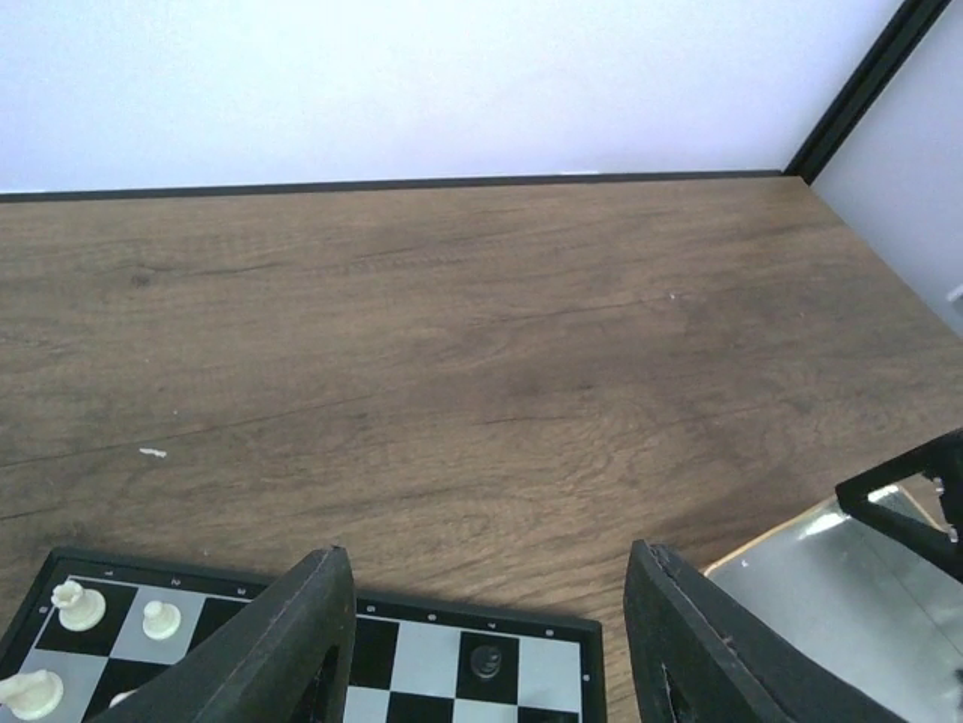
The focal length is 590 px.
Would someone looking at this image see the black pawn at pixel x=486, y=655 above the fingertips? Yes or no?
No
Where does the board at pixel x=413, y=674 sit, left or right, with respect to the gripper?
Left
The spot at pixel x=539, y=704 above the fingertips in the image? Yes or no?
No
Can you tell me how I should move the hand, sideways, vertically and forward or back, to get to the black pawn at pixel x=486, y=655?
0.0 inches left, 7.3 inches down, 5.4 inches forward
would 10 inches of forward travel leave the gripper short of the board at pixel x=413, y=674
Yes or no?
No
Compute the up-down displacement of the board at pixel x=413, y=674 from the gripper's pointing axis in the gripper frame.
7.3 inches down
